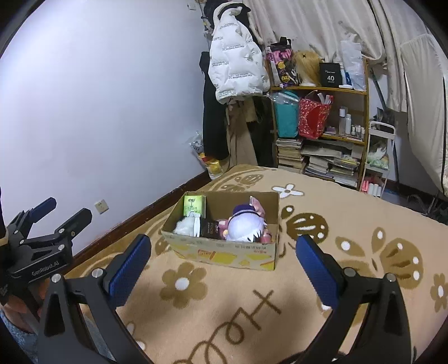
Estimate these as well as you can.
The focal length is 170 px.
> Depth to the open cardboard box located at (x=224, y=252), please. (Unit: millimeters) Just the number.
330
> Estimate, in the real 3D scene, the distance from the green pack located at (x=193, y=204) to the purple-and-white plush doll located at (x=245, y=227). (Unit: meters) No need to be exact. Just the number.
0.17
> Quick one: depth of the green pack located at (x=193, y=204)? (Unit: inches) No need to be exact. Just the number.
17
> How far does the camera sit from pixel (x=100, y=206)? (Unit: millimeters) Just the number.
1014
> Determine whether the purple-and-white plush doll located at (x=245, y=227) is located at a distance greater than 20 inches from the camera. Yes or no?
no
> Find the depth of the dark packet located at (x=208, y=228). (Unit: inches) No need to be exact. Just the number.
15
